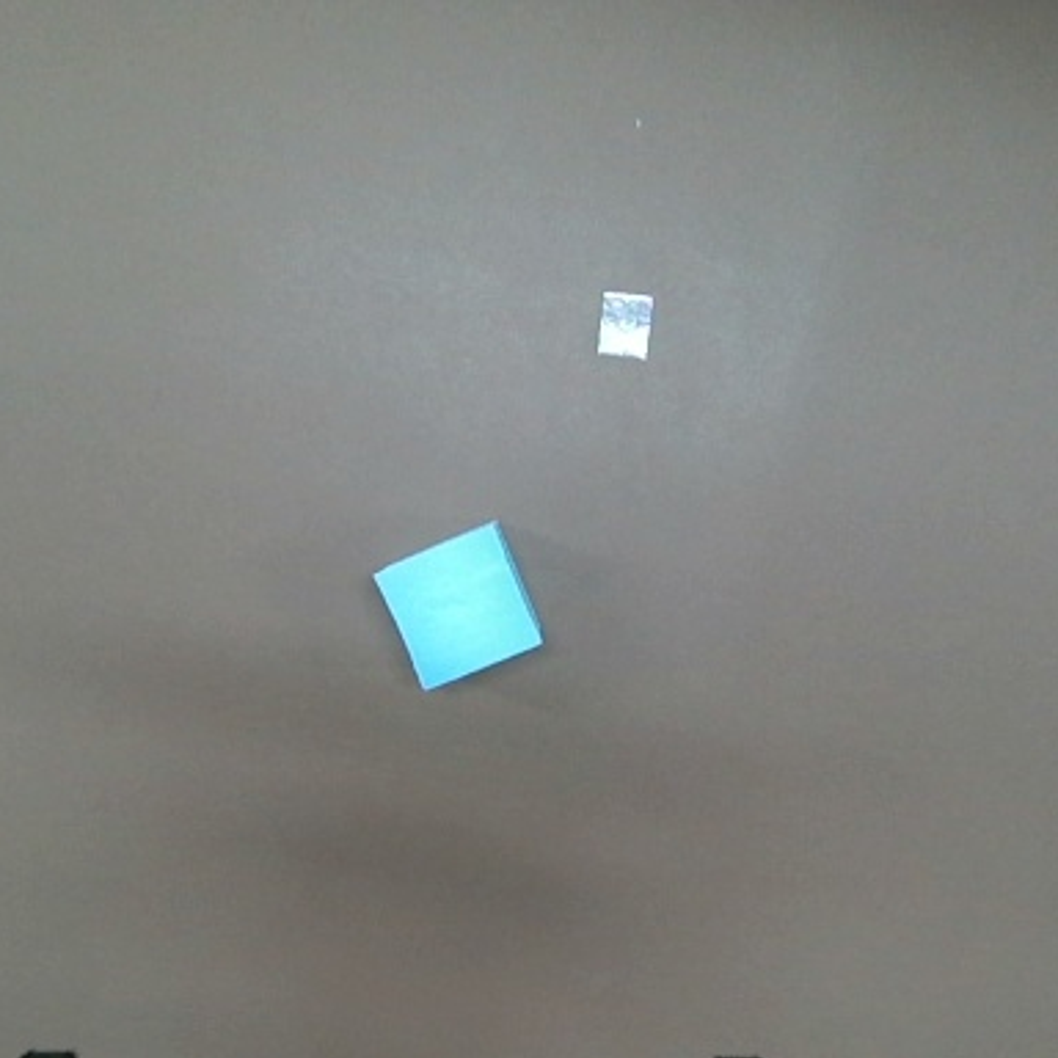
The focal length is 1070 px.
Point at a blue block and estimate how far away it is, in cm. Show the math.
Position in the image: (461, 604)
Edges: (434, 545), (484, 668)
Apparent span = √((484 - 434)² + (668 - 545)²) = 133 px
Actual span ≈ 6.2 cm
Depth = focal length · actual span / apparent span = 1070 · 6.2 / 133 = 49.9 cm
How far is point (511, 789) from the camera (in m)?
0.57
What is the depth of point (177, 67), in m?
0.51
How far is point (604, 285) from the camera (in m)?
0.52
